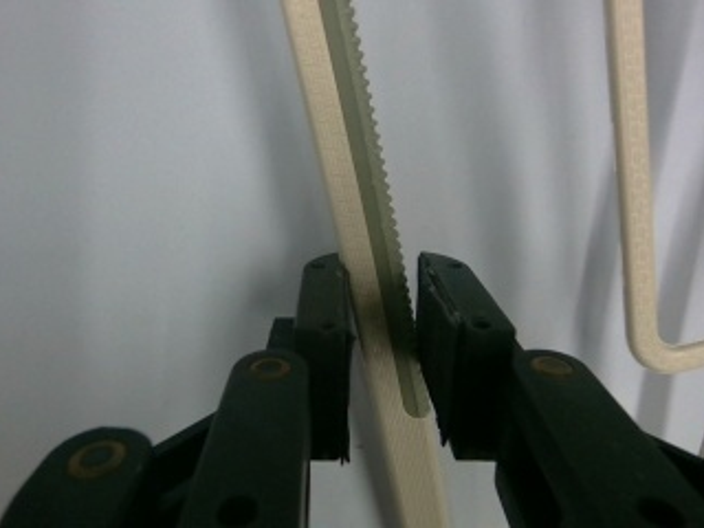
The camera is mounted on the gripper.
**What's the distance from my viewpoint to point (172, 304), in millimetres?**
Around 105 millimetres

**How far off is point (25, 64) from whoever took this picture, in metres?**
Around 0.090 metres

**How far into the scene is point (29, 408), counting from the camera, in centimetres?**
Around 10.1 centimetres

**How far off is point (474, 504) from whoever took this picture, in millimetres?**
Around 131 millimetres

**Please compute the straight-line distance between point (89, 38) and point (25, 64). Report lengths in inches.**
Around 0.5 inches

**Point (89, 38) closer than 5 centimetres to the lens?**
Nope

